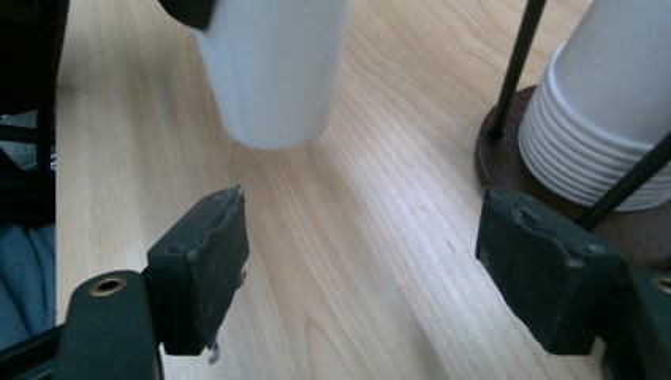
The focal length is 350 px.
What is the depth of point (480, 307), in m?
0.159
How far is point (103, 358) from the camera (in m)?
0.049
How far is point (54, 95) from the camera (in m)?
0.295
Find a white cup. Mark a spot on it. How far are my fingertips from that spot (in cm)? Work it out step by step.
Where the fingertips would meet: at (361, 209), depth ≈ 11.2 cm
White cup: at (271, 43), depth ≈ 11.5 cm
Ahead = object depth - fingertip depth = 11.5 - 11.2 = 0.3 cm
Right of the fingertips ≈ -3.0 cm
Down from the fingertips ≈ -5.5 cm
Straight-line distance = √(ahead² + right² + down²) = √(0.3² + (-3.0)² + (-5.5)²) = 6.3 cm
